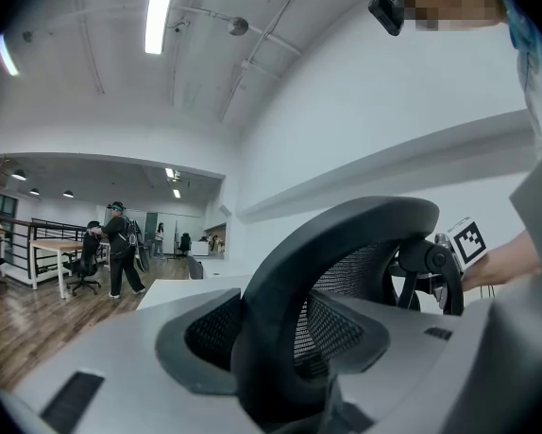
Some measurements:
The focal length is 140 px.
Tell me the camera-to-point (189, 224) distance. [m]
4.86 m
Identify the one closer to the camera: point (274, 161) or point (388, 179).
point (388, 179)
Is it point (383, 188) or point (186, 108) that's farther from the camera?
point (186, 108)
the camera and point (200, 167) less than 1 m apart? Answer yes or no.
no
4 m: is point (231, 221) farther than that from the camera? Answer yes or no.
no
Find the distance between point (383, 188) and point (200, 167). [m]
2.23 m
